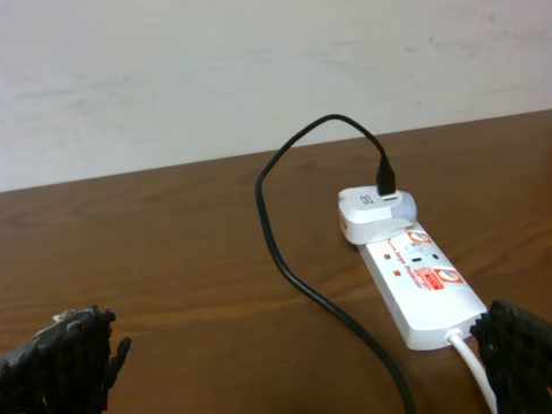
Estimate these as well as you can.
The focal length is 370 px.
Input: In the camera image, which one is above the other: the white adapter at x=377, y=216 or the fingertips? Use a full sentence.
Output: The white adapter at x=377, y=216 appears above the fingertips in the camera image.
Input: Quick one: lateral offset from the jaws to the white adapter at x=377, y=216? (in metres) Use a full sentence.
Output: Lining my fingers up with the white adapter at x=377, y=216 takes a sideways move of 0.081 meters to the right.
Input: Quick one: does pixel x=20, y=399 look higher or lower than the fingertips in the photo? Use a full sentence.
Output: In the photo, pixel x=20, y=399 appears lower than the fingertips.
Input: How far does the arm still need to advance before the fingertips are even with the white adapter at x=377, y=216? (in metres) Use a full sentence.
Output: The remaining forward travel before the fingers are even with the white adapter at x=377, y=216 is 0.232 meters.
